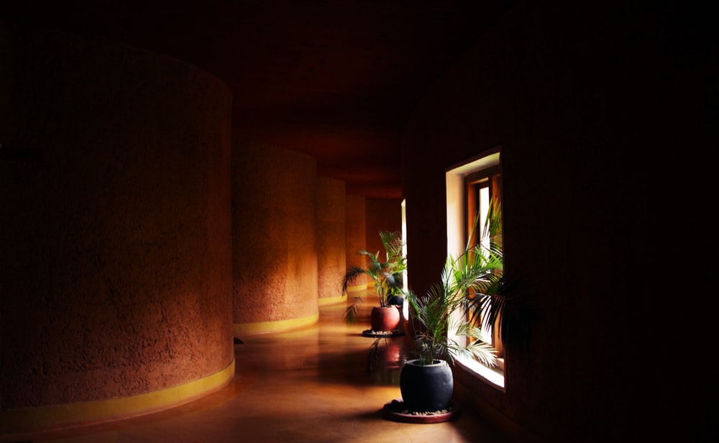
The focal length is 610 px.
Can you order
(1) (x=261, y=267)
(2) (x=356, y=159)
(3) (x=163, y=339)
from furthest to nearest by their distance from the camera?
(2) (x=356, y=159), (1) (x=261, y=267), (3) (x=163, y=339)

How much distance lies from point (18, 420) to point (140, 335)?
110 cm

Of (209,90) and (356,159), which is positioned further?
(356,159)

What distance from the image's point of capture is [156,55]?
5598 mm

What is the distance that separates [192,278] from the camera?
590cm

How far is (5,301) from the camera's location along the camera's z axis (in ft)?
15.7

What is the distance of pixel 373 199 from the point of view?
910 inches

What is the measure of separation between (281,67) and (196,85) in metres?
0.86

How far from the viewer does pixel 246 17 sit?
470cm

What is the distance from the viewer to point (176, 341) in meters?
5.69

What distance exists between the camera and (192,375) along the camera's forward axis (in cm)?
586

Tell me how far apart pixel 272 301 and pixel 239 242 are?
118 centimetres

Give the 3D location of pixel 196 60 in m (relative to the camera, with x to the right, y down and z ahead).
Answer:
(-1.55, -1.54, 5.82)

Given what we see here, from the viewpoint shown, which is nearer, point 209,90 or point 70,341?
point 70,341

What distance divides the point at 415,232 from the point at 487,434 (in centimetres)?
375

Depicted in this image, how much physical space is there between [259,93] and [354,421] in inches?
154

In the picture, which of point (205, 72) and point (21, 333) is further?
point (205, 72)

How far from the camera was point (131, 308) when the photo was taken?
5328 millimetres

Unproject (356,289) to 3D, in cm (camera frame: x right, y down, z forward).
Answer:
(-8, 217, 1950)

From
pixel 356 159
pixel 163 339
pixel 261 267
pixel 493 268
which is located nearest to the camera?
pixel 493 268

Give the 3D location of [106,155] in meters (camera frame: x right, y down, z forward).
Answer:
(-2.18, -0.57, 5.26)

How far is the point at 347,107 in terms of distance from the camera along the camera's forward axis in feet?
25.7

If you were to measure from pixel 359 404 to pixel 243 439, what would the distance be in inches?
53.6
